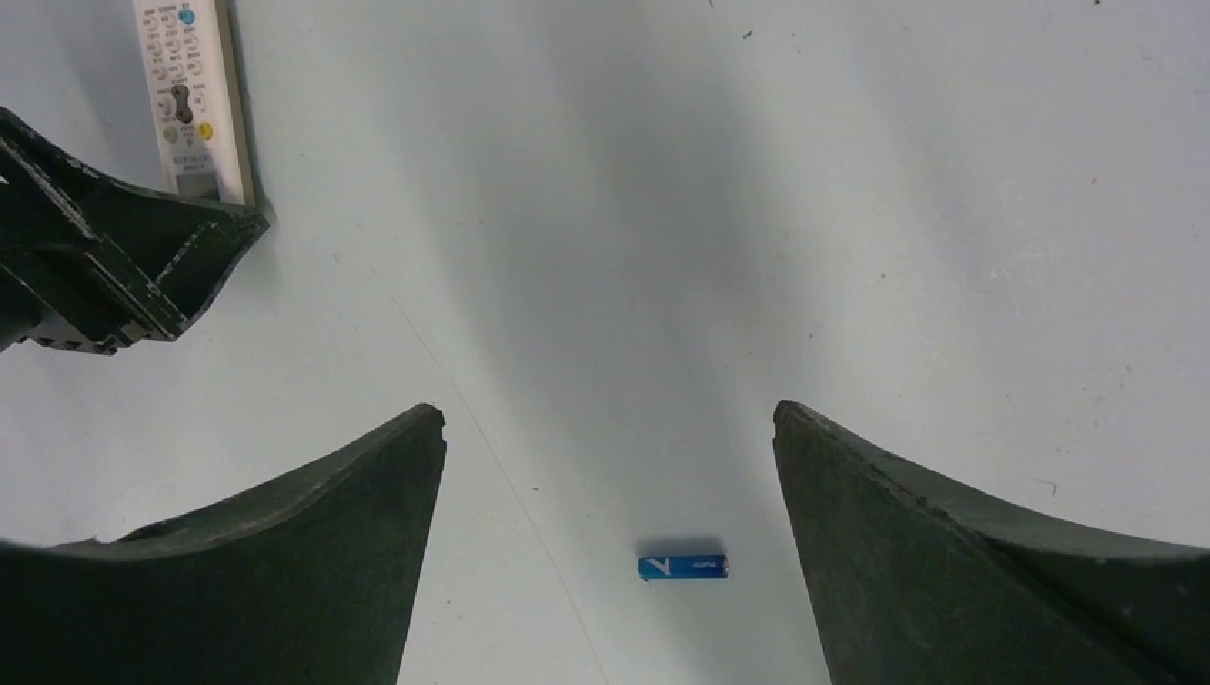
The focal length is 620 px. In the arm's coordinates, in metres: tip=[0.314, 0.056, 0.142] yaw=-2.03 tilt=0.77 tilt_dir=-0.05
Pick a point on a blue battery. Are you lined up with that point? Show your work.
Blue battery: at (684, 567)
Spot straight below the gripper: (714, 333)
Error right in the image ~ -0.010 m
Error up in the image ~ -0.112 m
Image right, in the arm's axes = (cos(yaw), sin(yaw)) = (cos(-2.03), sin(-2.03)) = (-0.443, -0.896)
Image up, in the arm's axes = (-sin(yaw), cos(yaw)) = (0.896, -0.443)
Move = error right * image right + error up * image up = -0.010 * (-0.443, -0.896) + (-0.112) * (0.896, -0.443) = (-0.096, 0.059) m
New position = tip + move = (0.314, 0.056) + (-0.096, 0.059) = (0.218, 0.115) m
Length of the move = sqrt((-0.096)**2 + 0.059**2) = 0.113 m
Lined up (within 0.02 m)? 0.113 >= 0.02, so no
